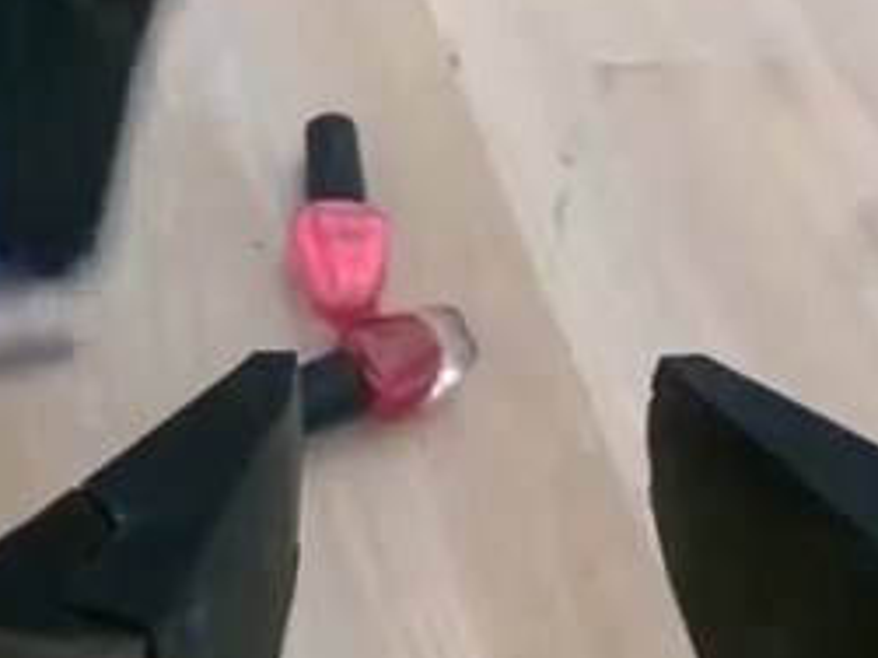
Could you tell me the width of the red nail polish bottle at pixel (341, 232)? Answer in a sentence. The red nail polish bottle at pixel (341, 232) measures 2cm across.
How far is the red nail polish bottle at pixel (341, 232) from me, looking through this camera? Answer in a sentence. Along the camera's viewing axis, the red nail polish bottle at pixel (341, 232) is 29cm out.
